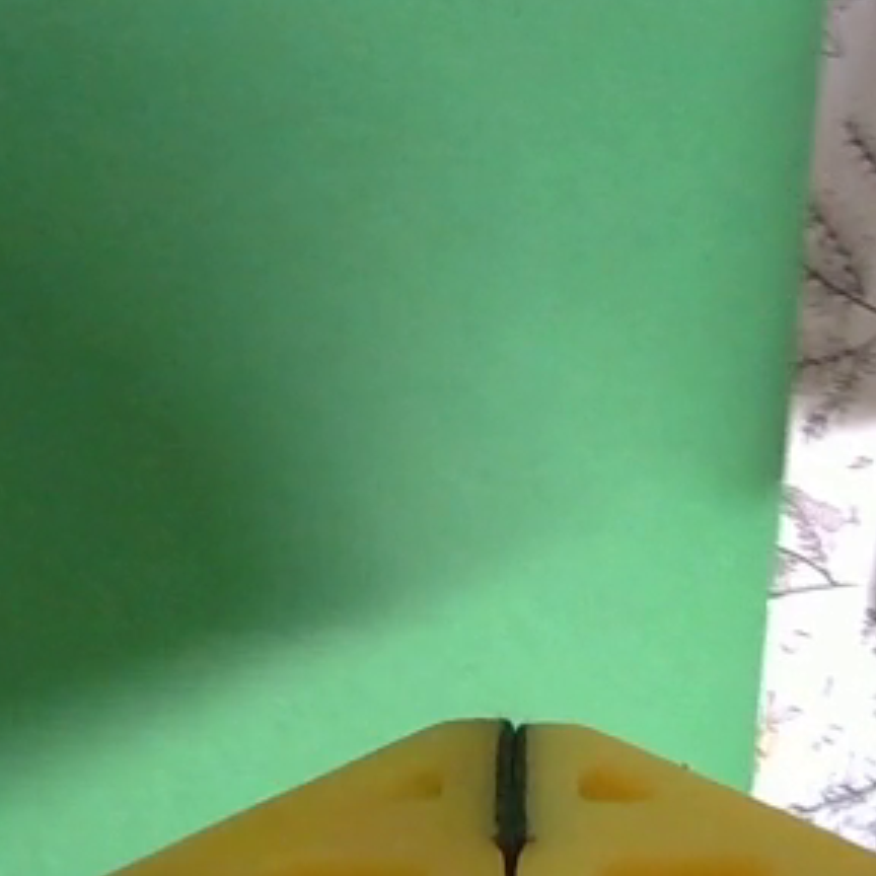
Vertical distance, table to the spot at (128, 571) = 0.0cm
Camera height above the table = 9.2cm
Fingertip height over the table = 3.0cm
